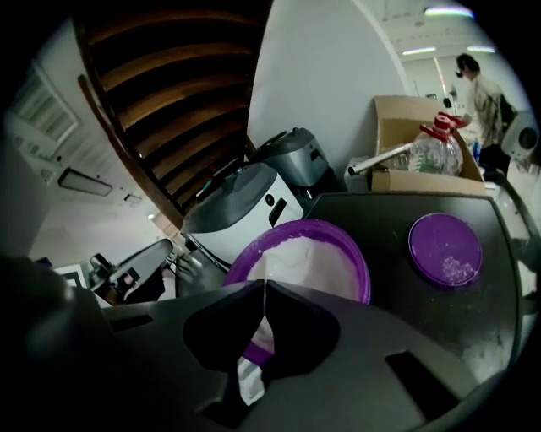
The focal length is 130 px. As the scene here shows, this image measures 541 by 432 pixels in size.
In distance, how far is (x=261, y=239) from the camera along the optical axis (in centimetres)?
18.9

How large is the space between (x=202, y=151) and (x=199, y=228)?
1.151 meters

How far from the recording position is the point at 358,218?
12.09 inches

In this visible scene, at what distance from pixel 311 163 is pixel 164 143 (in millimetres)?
1156

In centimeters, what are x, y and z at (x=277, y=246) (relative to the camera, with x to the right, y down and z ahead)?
(1.6, 4.3, 19.1)

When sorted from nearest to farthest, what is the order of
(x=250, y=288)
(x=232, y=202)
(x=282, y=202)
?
(x=250, y=288)
(x=232, y=202)
(x=282, y=202)

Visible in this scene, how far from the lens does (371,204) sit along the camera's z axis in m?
0.307

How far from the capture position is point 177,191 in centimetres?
124.2

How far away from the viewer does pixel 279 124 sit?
1.210 m

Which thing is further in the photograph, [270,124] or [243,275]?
[270,124]

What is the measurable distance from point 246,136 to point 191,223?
60.73 inches

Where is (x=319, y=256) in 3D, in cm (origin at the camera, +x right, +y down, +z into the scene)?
(6.7, 4.8, 15.4)

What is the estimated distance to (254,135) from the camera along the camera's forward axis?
1536 mm

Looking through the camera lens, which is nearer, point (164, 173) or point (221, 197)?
point (221, 197)

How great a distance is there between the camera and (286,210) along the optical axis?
610mm

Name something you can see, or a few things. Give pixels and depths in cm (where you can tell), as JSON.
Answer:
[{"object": "purple tub", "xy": [359, 263]}, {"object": "powder", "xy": [300, 257], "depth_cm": 16.5}, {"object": "white scoop", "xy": [250, 371]}, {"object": "lid", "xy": [445, 247]}]

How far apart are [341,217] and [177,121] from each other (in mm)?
1311

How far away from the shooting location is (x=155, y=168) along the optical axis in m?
0.882
